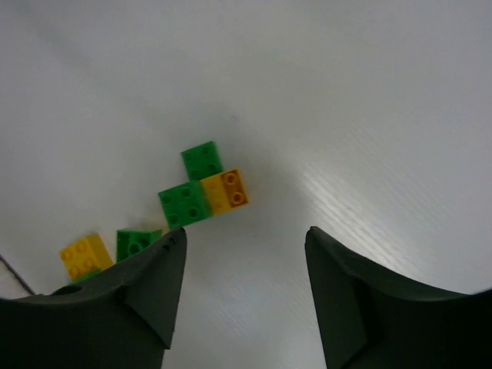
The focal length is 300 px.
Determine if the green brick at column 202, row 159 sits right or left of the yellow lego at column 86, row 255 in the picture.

right

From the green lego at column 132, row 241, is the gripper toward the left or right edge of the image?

right

